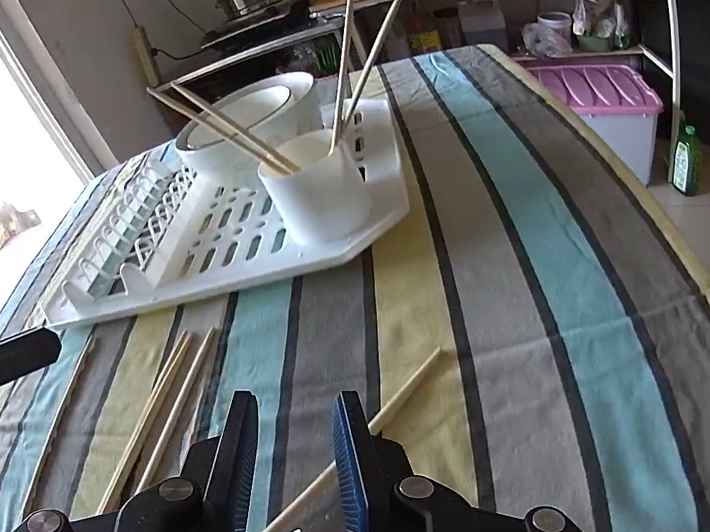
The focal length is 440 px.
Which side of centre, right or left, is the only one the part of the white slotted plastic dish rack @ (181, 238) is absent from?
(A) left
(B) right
(B) right

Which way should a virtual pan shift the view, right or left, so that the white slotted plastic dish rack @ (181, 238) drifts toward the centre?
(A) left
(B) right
(A) left

